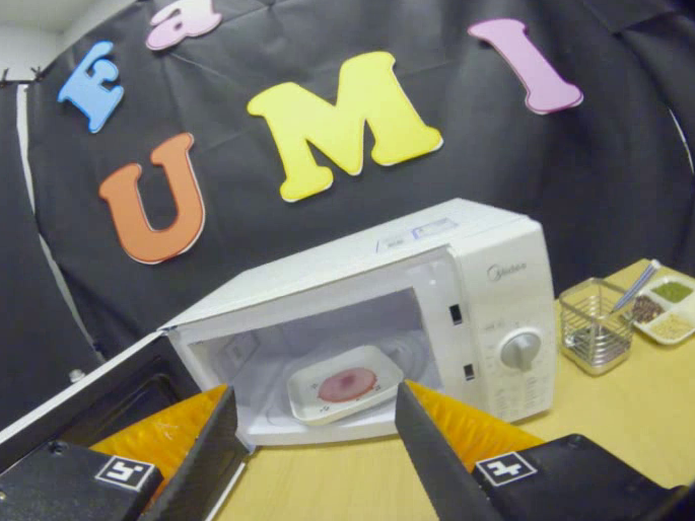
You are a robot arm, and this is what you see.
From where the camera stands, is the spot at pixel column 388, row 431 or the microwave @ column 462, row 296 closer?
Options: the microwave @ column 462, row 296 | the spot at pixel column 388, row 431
the microwave @ column 462, row 296
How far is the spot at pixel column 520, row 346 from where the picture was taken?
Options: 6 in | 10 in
10 in
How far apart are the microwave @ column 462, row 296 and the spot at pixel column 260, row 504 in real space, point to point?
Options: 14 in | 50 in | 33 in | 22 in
14 in
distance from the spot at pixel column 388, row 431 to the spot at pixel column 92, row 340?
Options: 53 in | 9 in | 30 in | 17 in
30 in
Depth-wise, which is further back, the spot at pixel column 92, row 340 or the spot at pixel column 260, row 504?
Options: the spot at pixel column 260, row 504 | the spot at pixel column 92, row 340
the spot at pixel column 92, row 340
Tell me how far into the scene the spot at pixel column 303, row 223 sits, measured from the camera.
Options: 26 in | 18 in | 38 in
26 in
